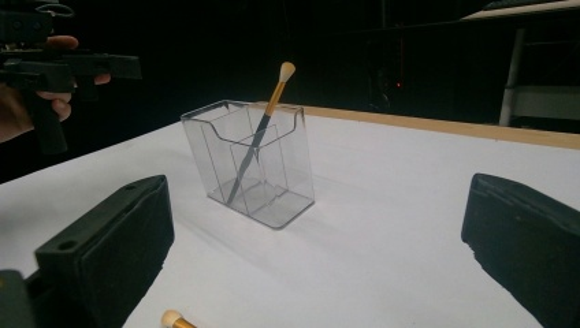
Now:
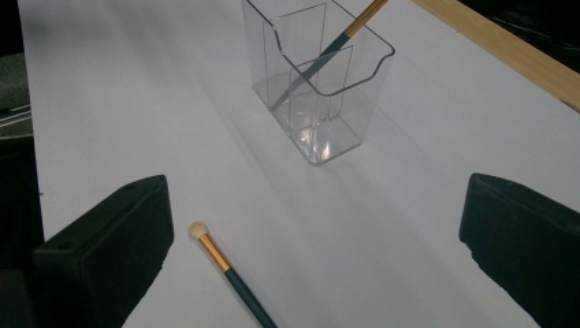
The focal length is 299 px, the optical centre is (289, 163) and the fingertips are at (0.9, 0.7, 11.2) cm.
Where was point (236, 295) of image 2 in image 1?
out of view
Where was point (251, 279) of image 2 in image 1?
out of view
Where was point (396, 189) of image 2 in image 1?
[360, 223]
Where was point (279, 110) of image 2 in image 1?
[235, 202]
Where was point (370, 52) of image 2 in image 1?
[288, 119]
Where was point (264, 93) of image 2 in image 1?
[219, 195]
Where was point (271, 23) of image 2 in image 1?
[207, 121]
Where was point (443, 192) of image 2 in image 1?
[405, 212]
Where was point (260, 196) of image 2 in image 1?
[233, 269]
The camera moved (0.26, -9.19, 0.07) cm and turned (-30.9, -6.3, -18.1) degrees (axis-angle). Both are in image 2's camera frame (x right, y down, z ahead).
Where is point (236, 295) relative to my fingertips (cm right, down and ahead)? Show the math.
In image 1: out of view, so can't triangulate
Depth by eye ≈ 21.1 cm
Right of the camera = (x - centre x) * depth / focal length = (236 - 289) * 21.1 / 299 = -3.7 cm
Down from the camera = (y - centre y) * depth / focal length = (295 - 163) * 21.1 / 299 = 9.3 cm
From the fingertips = (right, down, depth) - fingertips = (-3.7, 9.3, 21.1) - (0.9, 0.7, 11.2) = (-4.6, 8.6, 9.9) cm
Would closing now pinch that exact spot? no
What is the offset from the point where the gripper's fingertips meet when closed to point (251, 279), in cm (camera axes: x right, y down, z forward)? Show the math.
In image 1: out of view, so can't triangulate
Depth by eye ≈ 21.7 cm
Right of the camera = (x - centre x) * depth / focal length = (251 - 289) * 21.7 / 299 = -2.8 cm
Down from the camera = (y - centre y) * depth / focal length = (279 - 163) * 21.7 / 299 = 8.4 cm
From the fingertips = (right, down, depth) - fingertips = (-2.8, 8.4, 21.7) - (0.9, 0.7, 11.2) = (-3.7, 7.7, 10.5) cm
Would closing now pinch that exact spot? no
